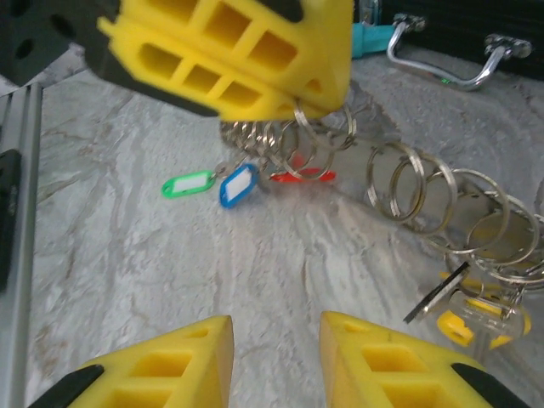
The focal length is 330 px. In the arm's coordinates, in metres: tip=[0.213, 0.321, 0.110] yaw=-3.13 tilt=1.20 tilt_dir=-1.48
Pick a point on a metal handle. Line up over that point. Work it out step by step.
Metal handle: pixel (501, 47)
Where the gripper would land: (319, 404)
Error right in the image ≈ 0.173 m
Error up in the image ≈ 0.223 m
Image right, in the arm's axes = (cos(yaw), sin(yaw)) = (cos(-3.13), sin(-3.13)) = (-1.000, -0.012)
Image up, in the arm's axes = (-sin(yaw), cos(yaw)) = (0.012, -1.000)
Move = error right × image right + error up × image up = 0.173 × (-1.000, -0.012) + 0.223 × (0.012, -1.000) = (-0.170, -0.225) m
Goal = tip + move = (0.213, 0.321) + (-0.170, -0.225) = (0.043, 0.096) m
Length of the move = √((-0.170)² + (-0.225)²) = 0.282 m
Lined up before moving (within 0.02 m)? 0.282 ≥ 0.02, so no
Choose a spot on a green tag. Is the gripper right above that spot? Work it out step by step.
Green tag: pixel (193, 183)
Where the gripper would land: (319, 404)
Error right in the image ≈ -0.087 m
Error up in the image ≈ 0.169 m
Image right, in the arm's axes = (cos(yaw), sin(yaw)) = (cos(-3.13), sin(-3.13)) = (-1.000, -0.012)
Image up, in the arm's axes = (-sin(yaw), cos(yaw)) = (0.012, -1.000)
Move = error right × image right + error up × image up = -0.087 × (-1.000, -0.012) + 0.169 × (0.012, -1.000) = (0.089, -0.168) m
Goal = tip + move = (0.213, 0.321) + (0.089, -0.168) = (0.302, 0.153) m
Length of the move = √(0.089² + (-0.168)²) = 0.190 m
Lined up (within 0.02 m)? 0.190 ≥ 0.02, so no
